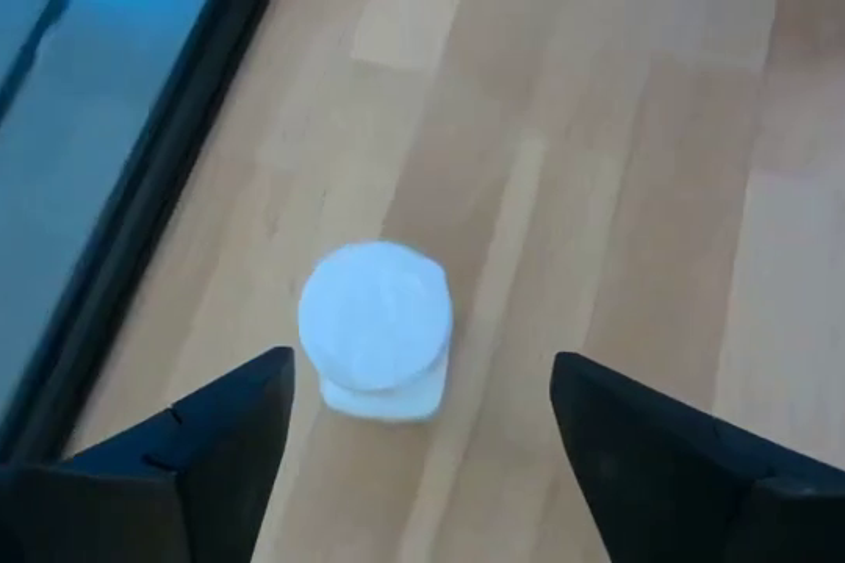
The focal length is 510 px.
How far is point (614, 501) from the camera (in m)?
0.082
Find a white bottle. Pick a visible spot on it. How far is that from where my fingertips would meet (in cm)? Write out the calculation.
Where the fingertips would meet: pixel (425, 374), depth ≈ 11.0 cm
White bottle: pixel (376, 318), depth ≈ 12.8 cm
Forward = object depth - fingertip depth = 12.8 - 11.0 = 1.8 cm
Right of the fingertips ≈ -1.1 cm
Down from the fingertips ≈ -1.1 cm
Total distance = √(forward² + right² + down²) = √(1.8² + (-1.1)² + (-1.1)²) = 2.4 cm
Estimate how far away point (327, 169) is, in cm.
23.8
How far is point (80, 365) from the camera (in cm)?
21.6
